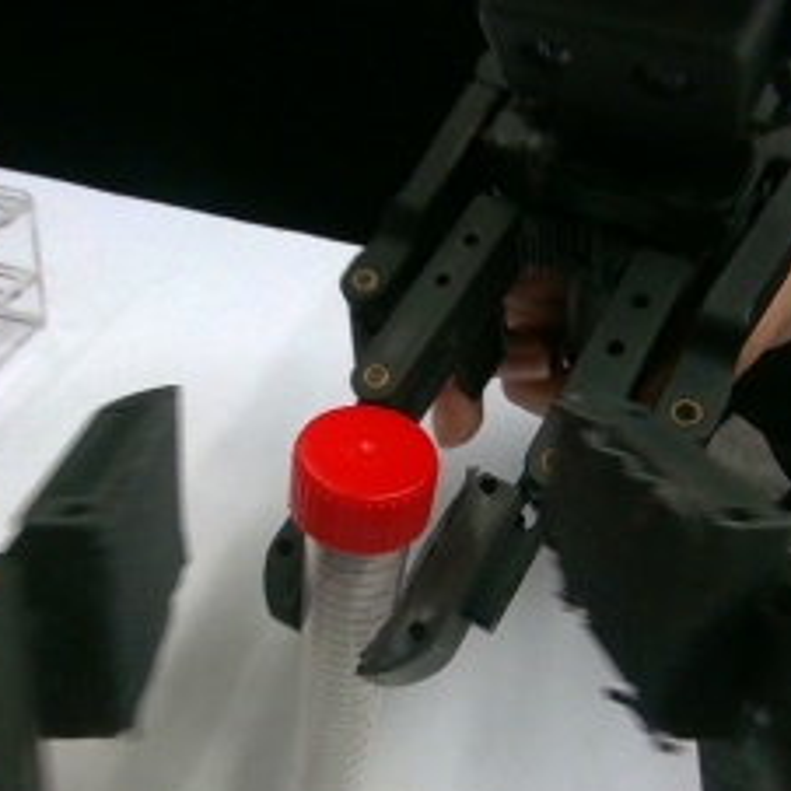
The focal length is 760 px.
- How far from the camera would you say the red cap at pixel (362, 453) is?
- Somewhere near 108mm.
